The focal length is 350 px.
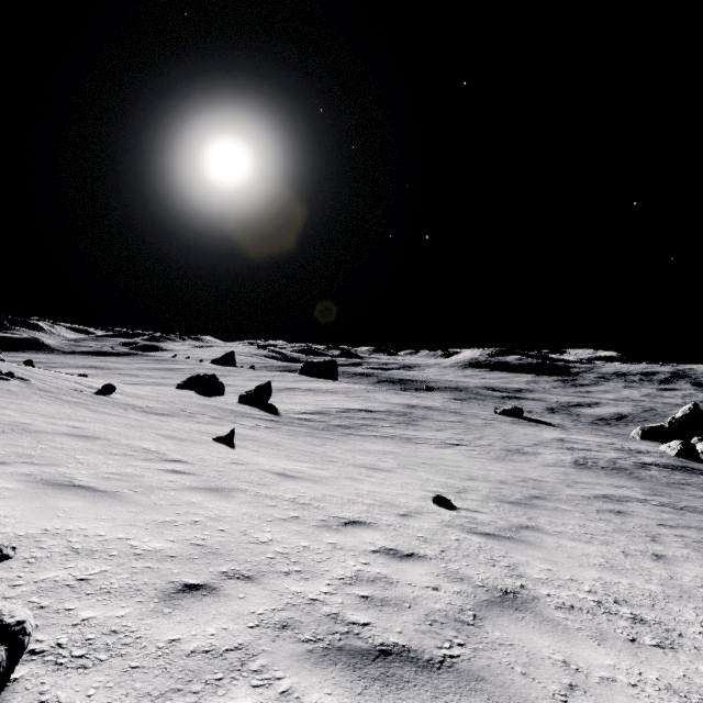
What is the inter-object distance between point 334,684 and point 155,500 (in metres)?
3.42

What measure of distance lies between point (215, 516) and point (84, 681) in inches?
106

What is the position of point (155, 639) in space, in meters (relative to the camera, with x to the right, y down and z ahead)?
(-1.05, 1.54, 1.88)

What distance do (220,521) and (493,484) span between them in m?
10.1

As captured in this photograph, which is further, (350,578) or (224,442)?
(224,442)

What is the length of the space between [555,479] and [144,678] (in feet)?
51.6

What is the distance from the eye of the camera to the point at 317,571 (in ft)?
10.5

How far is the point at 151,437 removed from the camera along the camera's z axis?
9.02 m

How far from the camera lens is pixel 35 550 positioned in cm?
254

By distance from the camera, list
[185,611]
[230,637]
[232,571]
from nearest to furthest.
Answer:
[230,637] < [185,611] < [232,571]

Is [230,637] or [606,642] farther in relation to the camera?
[606,642]

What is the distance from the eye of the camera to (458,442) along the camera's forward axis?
21.6 meters

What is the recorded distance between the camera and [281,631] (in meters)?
2.19

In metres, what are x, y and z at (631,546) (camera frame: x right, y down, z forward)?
(5.45, 3.80, 6.85)

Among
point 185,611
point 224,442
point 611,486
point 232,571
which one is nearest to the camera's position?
point 185,611

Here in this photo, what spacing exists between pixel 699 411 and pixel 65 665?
56.6 m

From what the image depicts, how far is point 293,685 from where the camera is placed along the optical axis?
1.76 m

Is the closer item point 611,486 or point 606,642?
point 606,642

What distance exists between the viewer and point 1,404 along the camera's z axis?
349 inches

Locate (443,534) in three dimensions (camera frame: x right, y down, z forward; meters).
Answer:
(1.36, 2.71, 5.21)

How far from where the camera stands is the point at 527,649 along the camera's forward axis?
2.56 meters

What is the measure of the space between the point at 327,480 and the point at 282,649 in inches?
243

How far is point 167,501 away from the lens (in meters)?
4.38
